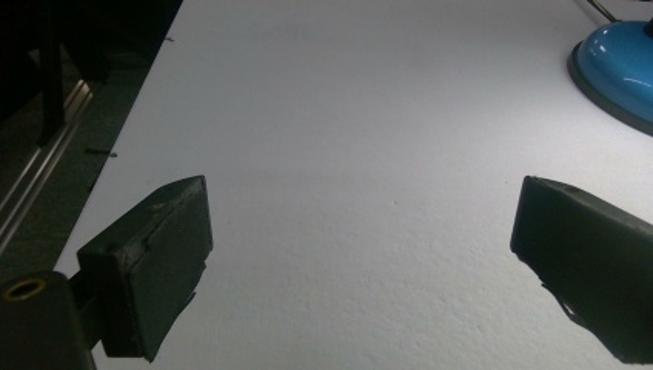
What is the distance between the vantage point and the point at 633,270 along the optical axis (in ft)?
0.209

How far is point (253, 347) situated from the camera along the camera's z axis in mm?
136

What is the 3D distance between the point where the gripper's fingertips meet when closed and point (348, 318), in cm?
6.1

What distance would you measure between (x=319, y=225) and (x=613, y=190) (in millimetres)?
185

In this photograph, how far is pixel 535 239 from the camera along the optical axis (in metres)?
0.085

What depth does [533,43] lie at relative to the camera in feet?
1.015

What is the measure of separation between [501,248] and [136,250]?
0.559 ft

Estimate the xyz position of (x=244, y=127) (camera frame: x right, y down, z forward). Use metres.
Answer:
(-0.053, -0.037, 0.214)

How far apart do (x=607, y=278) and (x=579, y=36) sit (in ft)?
1.185

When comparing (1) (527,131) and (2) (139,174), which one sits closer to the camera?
(2) (139,174)

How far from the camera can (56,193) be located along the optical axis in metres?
0.991

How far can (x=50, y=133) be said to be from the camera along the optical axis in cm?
110.8

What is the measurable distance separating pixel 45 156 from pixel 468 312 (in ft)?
4.380

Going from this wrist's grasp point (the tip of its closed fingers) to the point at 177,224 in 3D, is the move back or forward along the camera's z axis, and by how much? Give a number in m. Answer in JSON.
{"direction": "back", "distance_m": 0.038}

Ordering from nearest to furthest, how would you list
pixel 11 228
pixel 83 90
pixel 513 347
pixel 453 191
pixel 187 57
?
pixel 513 347, pixel 453 191, pixel 187 57, pixel 11 228, pixel 83 90

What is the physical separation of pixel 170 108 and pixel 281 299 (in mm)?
149

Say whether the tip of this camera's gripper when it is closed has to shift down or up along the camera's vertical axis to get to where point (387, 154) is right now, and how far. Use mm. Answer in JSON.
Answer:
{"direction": "up", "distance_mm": 26}

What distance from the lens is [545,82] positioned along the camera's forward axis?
27.2cm

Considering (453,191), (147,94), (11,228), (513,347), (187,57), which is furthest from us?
(11,228)

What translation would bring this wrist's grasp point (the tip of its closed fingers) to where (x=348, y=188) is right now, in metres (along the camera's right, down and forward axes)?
(0.003, -0.005, 0.077)

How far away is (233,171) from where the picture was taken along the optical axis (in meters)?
0.192

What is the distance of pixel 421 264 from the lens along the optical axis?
0.165 meters

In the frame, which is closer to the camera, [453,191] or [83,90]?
[453,191]

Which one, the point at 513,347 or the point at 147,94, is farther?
the point at 147,94

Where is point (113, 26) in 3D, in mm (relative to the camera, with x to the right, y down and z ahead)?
(-736, -545, 1142)

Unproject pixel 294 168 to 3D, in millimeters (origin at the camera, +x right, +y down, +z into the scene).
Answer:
(-19, -10, 197)

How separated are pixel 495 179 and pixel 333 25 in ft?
0.646
